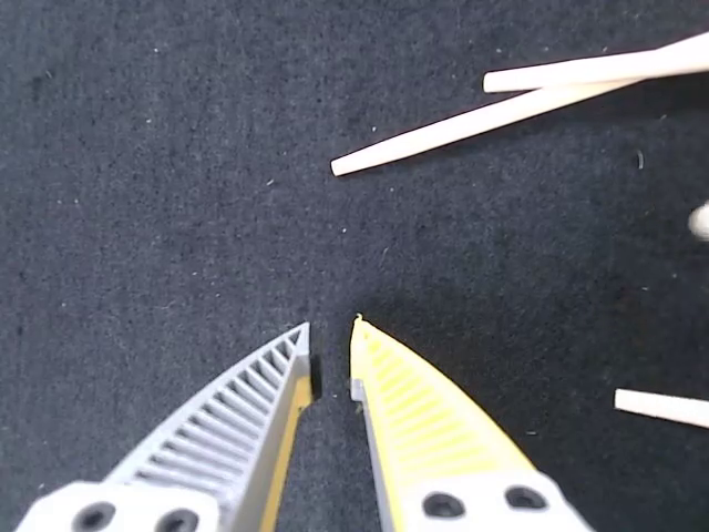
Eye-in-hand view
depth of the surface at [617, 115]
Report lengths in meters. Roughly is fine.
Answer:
0.12 meters from the camera.
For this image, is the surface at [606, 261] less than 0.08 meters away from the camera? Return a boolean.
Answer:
False
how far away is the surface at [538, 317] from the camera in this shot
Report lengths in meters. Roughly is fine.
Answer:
Depth: 0.12 meters.
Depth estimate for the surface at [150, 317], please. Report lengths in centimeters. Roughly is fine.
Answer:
It's roughly 15 centimeters from the lens.
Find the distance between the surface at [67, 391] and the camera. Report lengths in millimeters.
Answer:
Approximately 150 millimeters.
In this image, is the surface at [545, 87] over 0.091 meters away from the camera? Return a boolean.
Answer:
True
